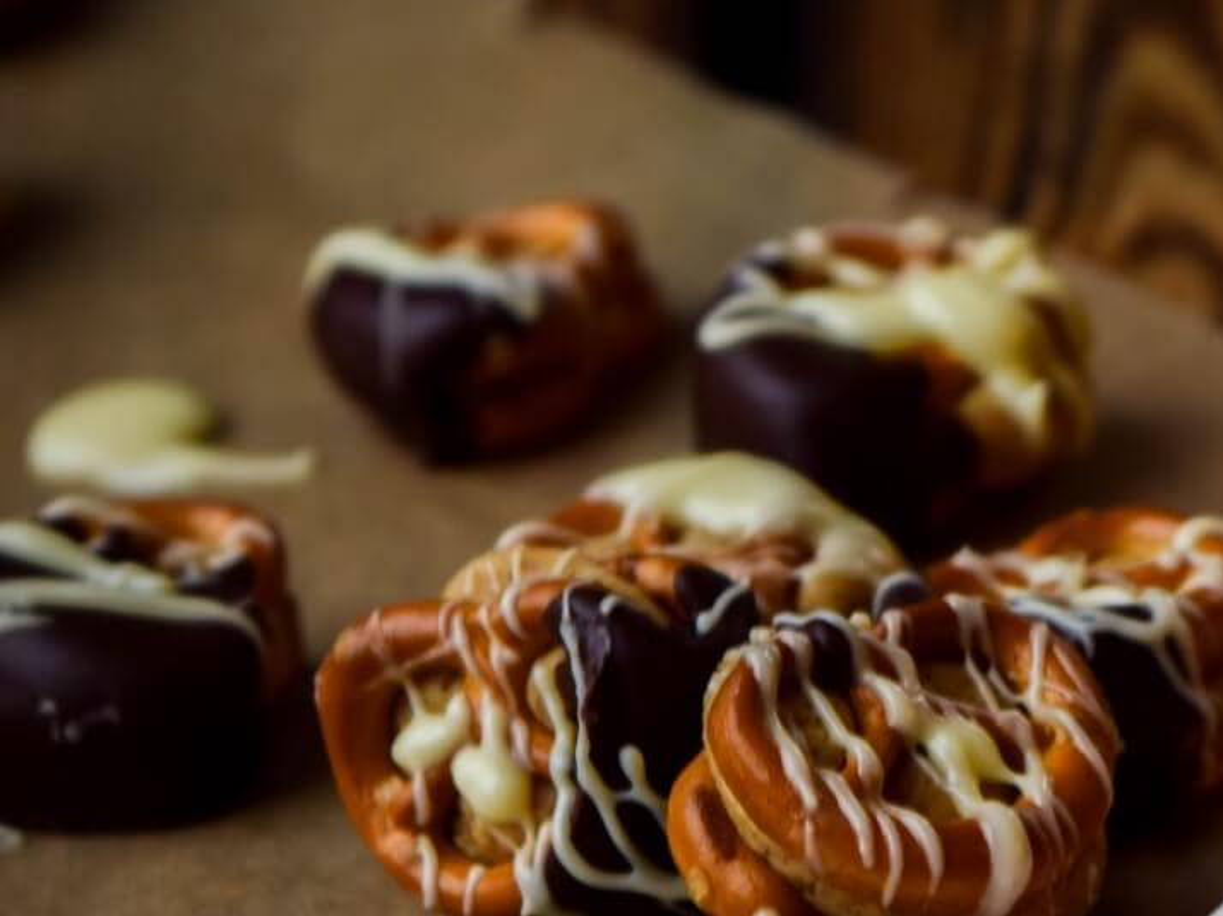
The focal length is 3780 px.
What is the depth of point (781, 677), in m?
0.23
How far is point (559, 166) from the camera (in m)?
0.33
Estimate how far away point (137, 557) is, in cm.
26.1
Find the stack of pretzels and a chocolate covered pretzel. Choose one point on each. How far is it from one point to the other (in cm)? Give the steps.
Stack of pretzels: pixel (793, 728), depth ≈ 22.4 cm
Chocolate covered pretzel: pixel (900, 800), depth ≈ 22.5 cm
Offset across the image ≈ 0.8 cm
Depth offset = 22.5 - 22.4 = 0.1 cm
Total distance = sqrt(offset across the image^2 + depth offset^2) = sqrt(0.8^2 + 0.1^2) = 0.8 cm
